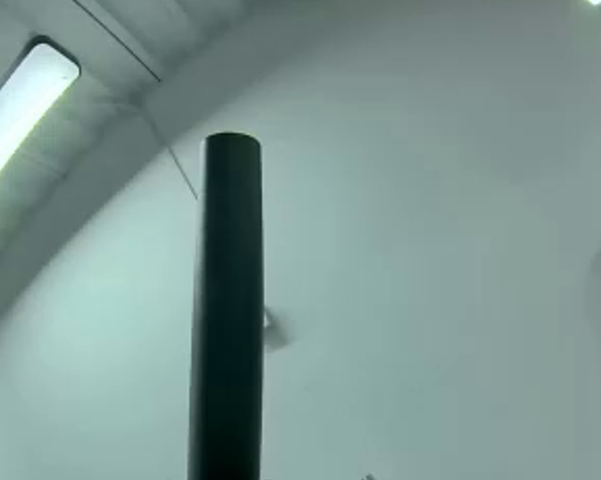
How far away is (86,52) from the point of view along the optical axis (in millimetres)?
1124

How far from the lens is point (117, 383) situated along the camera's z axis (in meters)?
1.028

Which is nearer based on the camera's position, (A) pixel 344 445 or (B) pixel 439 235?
(A) pixel 344 445

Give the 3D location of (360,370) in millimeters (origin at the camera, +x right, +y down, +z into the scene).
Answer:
(190, 375, 882)

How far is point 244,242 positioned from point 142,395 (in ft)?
3.982

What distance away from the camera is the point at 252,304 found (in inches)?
3.59

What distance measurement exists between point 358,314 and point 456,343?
295 mm

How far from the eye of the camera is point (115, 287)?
1.161 m

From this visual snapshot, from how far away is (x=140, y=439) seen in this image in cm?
93.5

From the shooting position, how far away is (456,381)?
82.1 cm

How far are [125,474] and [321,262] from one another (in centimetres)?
114.9

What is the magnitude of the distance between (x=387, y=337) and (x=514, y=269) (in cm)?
43.0

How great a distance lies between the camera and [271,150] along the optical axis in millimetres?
1176

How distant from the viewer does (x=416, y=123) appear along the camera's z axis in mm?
1089

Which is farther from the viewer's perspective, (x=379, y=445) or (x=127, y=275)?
(x=127, y=275)

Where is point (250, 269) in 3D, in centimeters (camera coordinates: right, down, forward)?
(-1.5, 0.9, 9.5)

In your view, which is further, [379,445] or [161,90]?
[161,90]
